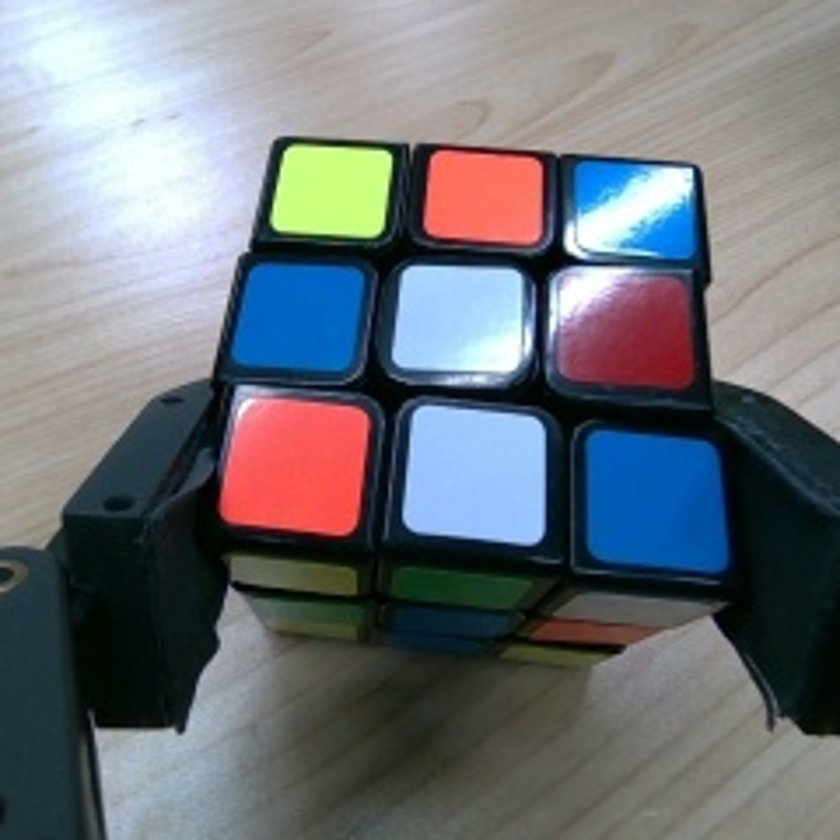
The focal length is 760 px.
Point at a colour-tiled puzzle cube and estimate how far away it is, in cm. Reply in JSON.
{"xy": [474, 498], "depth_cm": 6.9}
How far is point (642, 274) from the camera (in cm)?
8.1
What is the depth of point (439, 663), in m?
0.125
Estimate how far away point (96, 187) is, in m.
0.202
